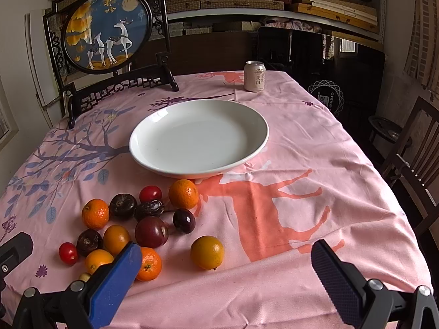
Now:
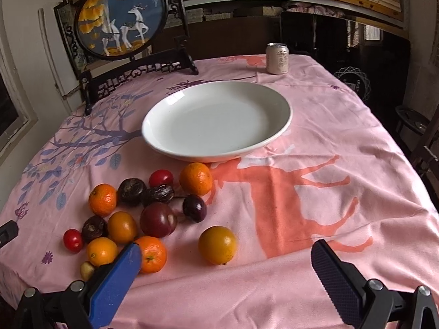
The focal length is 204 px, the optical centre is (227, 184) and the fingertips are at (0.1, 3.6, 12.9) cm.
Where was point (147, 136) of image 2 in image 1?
[135, 153]
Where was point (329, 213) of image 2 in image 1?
[304, 221]
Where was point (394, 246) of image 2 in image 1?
[364, 246]
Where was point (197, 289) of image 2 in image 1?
[192, 291]
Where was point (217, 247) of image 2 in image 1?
[207, 254]
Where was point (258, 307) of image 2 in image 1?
[247, 305]
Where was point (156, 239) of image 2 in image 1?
[151, 250]
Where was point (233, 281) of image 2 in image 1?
[223, 283]
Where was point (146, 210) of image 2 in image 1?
[140, 223]
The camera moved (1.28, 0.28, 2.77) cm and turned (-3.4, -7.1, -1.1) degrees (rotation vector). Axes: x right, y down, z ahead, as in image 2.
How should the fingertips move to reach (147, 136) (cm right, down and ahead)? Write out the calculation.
Same point in image 1: (135, 153)
Lens distortion: too large to triangulate
Estimated depth ≈ 29.4 cm
Right of the camera ≈ -12.3 cm
Down from the camera ≈ -7.4 cm
From the fingertips = (right, down, depth) − fingertips = (-12.3, -7.4, 29.4) − (0.1, 3.6, 12.9) = (-12.4, -11.0, 16.5) cm
Between the fingers? no
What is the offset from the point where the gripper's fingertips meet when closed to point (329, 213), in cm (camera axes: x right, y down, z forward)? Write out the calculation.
Same point in image 1: (304, 221)
Lens distortion: too large to triangulate
Estimated depth ≈ 21.1 cm
Right of the camera ≈ 11.7 cm
Down from the camera ≈ 3.3 cm
From the fingertips = (right, down, depth) − fingertips = (11.7, 3.3, 21.1) − (0.1, 3.6, 12.9) = (11.6, -0.3, 8.2) cm
Between the fingers? no
